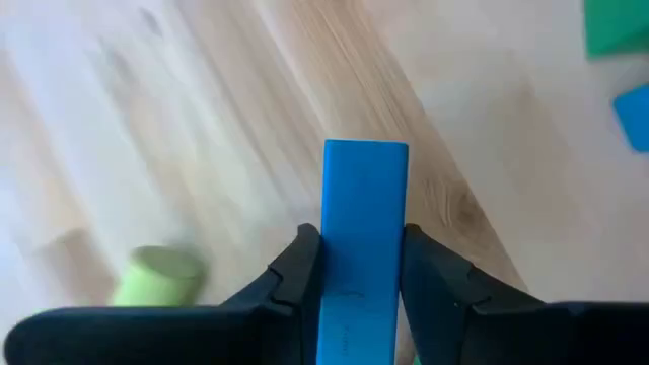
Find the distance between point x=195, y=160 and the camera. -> 16.2 cm
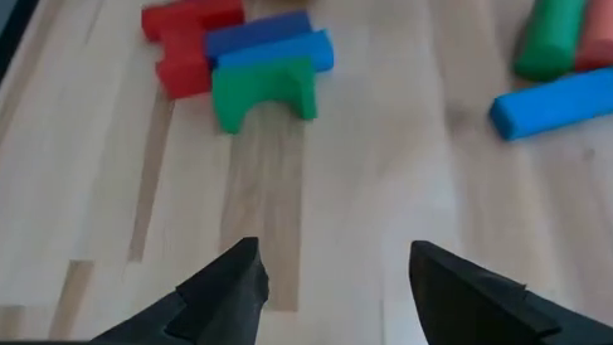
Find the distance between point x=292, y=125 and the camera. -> 26.3 cm
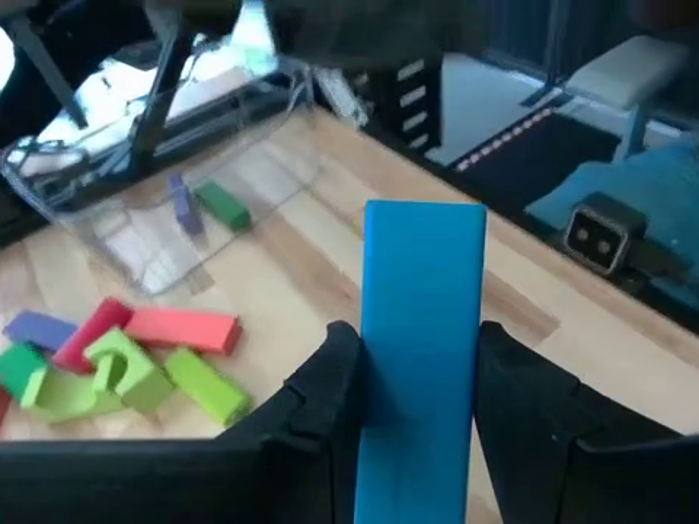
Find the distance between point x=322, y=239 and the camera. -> 43.6 cm
